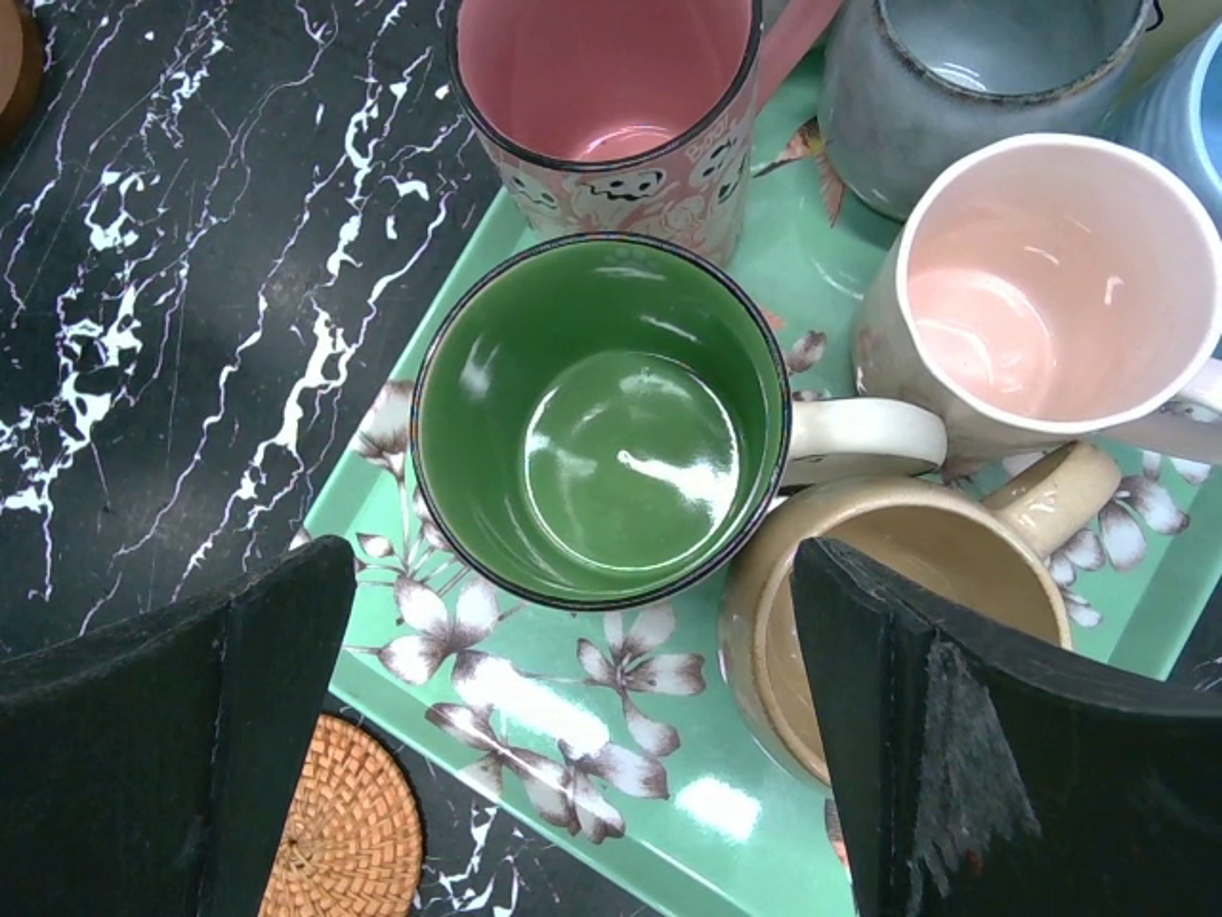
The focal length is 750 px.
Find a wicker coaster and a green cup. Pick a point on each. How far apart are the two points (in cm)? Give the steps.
Wicker coaster: pixel (350, 854), depth: about 30.0 cm
Green cup: pixel (608, 428), depth: about 29.6 cm
Offset across the image: about 20.0 cm
Depth offset = 30.0 - 29.6 = 0.4 cm
Straight-line distance = sqrt(offset across the image^2 + depth offset^2) = sqrt(20.0^2 + 0.4^2) = 20.0 cm
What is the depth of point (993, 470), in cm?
28.9
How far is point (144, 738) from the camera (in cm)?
7.9
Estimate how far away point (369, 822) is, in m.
0.301
